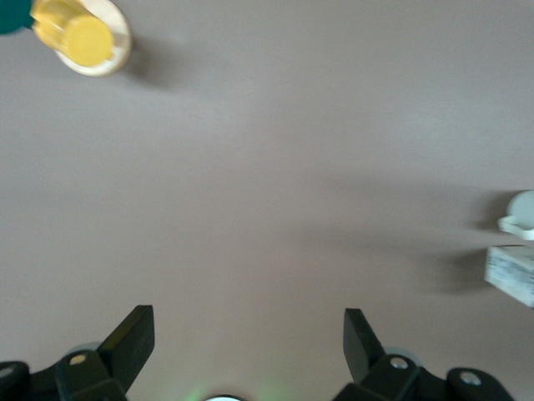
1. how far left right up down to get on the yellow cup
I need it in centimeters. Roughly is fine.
Move 25 centimeters to the left and 27 centimeters up to align with the yellow cup.
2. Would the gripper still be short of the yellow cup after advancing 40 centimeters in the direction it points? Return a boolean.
False
